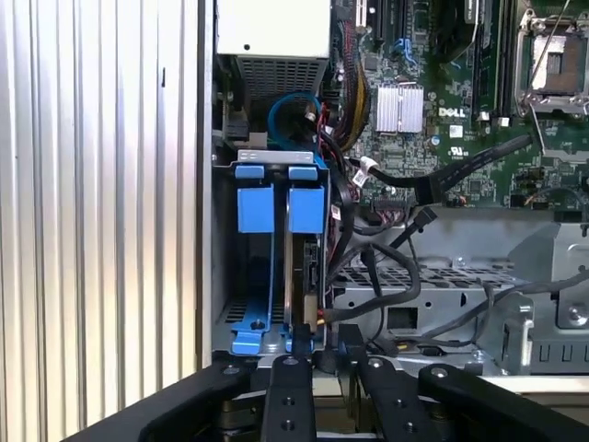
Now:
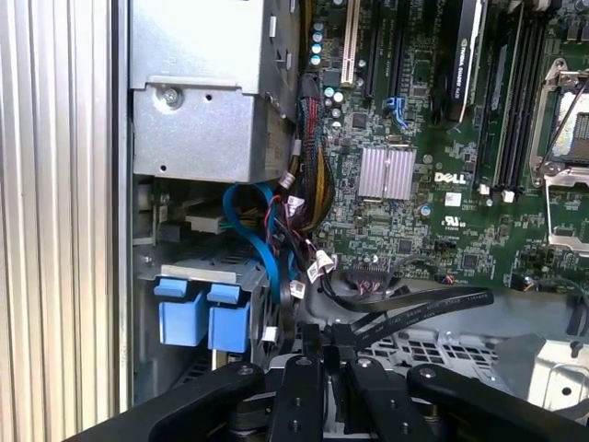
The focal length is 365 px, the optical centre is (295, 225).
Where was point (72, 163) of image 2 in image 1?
[77, 120]
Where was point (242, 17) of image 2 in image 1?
out of view
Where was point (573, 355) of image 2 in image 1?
[584, 235]
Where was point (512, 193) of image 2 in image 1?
[507, 119]
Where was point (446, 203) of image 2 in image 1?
[451, 135]
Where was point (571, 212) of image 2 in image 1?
[551, 137]
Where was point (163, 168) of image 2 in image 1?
[246, 47]
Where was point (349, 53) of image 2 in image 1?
[360, 1]
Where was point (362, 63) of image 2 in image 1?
[372, 10]
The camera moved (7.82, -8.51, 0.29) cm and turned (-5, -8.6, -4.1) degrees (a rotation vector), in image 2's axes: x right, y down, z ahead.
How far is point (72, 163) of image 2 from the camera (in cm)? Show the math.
Same point in image 1: (77, 120)
Lens distortion: small
With the camera's turn undone = (77, 120) rotated by (5, 8.6, 4.1) degrees = (149, 81)
Disparity in y = 81 - 163 = -82 px
Pixels from centre = 81 - 225 = -144 px
Depth = (focal length * move down - pixels from centre * move ahead) / disparity = (365 * (-8.51) - (-144) * 0.29) / (-82) = (-3106.15 - (-41.76)) / (-82) = -3064.39 / (-82) = 37.4 cm
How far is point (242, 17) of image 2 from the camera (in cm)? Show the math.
Same point in image 1: out of view, so can't triangulate
Depth by eye: about 17.0 cm
